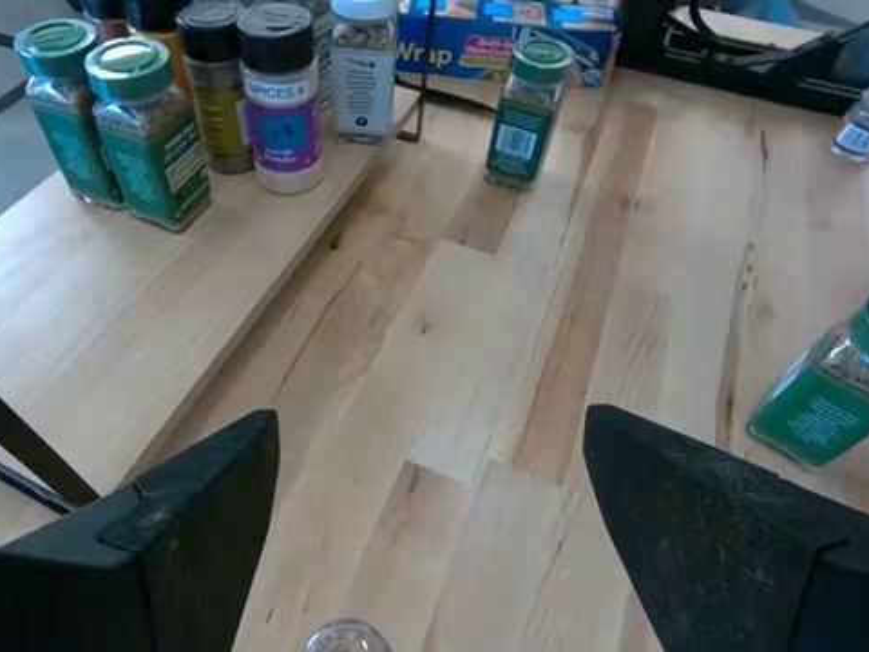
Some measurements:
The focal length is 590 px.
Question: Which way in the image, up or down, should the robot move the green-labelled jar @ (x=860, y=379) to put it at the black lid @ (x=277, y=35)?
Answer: Up.

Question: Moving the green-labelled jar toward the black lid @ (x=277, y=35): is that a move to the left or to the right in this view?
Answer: Left.

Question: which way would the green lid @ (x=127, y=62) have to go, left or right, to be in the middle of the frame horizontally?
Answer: Right.

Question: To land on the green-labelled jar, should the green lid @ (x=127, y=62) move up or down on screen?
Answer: Down.

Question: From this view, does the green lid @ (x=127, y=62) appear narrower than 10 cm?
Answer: Yes.

